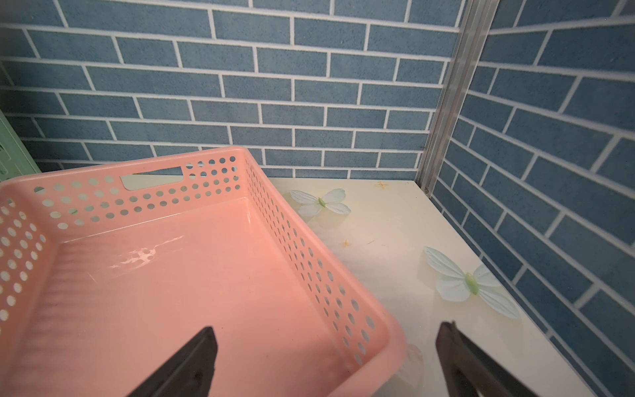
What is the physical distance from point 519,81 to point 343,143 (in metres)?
0.277

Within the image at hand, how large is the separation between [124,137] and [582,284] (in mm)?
716

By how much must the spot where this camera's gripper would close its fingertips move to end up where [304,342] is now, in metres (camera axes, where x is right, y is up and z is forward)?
(-0.014, -0.066, 0.107)

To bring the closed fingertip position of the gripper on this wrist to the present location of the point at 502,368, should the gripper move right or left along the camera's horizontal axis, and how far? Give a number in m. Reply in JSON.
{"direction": "right", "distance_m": 0.055}

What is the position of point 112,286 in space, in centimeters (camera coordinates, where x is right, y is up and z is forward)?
(-21.7, -8.0, 23.3)

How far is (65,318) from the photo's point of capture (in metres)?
0.202

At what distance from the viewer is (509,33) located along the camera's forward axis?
32.8cm

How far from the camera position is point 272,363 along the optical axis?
188mm

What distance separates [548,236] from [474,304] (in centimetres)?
13.0

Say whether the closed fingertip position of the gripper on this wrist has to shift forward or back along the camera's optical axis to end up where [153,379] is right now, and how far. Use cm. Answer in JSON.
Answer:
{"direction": "back", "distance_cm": 2.9}

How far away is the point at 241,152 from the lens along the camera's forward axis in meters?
0.342

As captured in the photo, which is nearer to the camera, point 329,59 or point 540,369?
point 540,369

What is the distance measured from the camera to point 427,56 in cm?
39.7

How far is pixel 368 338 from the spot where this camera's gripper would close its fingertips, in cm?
7.3

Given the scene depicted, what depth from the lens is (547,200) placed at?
10.86 inches

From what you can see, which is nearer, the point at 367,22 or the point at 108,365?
the point at 108,365

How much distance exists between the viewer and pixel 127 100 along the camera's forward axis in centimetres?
39.4

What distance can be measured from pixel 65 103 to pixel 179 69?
215mm

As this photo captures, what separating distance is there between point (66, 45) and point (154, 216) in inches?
11.77

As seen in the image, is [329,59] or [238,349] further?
[329,59]

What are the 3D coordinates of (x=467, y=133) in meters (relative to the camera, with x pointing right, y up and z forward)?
(0.270, 0.122, 0.407)

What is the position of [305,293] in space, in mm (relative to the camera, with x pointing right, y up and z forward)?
(-16, -88, 237)

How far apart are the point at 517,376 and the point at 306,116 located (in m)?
0.431

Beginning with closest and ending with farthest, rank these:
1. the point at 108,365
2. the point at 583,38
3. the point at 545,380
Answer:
1. the point at 108,365
2. the point at 545,380
3. the point at 583,38

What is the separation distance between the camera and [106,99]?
39.1 centimetres

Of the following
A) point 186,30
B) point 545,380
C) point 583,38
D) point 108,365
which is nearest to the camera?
point 108,365

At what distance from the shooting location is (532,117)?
292mm
